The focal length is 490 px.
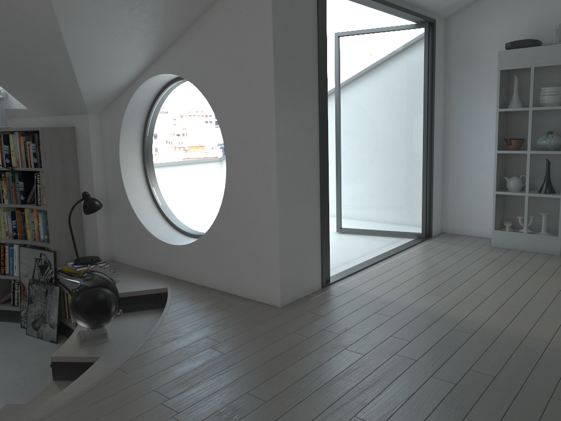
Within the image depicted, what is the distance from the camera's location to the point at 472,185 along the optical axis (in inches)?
217

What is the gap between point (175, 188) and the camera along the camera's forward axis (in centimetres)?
2246

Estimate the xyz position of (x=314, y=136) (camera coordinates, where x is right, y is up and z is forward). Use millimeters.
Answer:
(262, 457, 3717)

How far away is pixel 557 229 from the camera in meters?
23.8

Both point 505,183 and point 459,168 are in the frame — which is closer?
point 459,168

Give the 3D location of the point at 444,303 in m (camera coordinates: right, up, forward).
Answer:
(1.19, -0.78, 3.53)

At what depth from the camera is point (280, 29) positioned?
333 cm

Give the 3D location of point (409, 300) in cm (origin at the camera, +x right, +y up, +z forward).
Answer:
(96, -78, 360)

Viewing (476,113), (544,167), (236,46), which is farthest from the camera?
(544,167)

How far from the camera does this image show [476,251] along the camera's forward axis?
16.1 feet

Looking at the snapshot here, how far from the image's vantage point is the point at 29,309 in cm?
486

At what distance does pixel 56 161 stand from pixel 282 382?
339cm

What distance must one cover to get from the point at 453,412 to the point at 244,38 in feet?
8.67

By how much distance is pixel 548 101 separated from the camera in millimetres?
23633

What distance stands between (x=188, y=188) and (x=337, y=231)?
57.7ft

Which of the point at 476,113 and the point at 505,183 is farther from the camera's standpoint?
the point at 505,183

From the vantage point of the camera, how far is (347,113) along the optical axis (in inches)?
1061

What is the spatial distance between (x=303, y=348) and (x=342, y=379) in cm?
41

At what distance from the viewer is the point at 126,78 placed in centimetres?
423

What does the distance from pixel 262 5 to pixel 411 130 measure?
959 inches

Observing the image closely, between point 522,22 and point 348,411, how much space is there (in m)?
4.48

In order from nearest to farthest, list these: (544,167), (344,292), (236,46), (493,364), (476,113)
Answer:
1. (493,364)
2. (236,46)
3. (344,292)
4. (476,113)
5. (544,167)

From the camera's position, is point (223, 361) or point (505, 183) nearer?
point (223, 361)
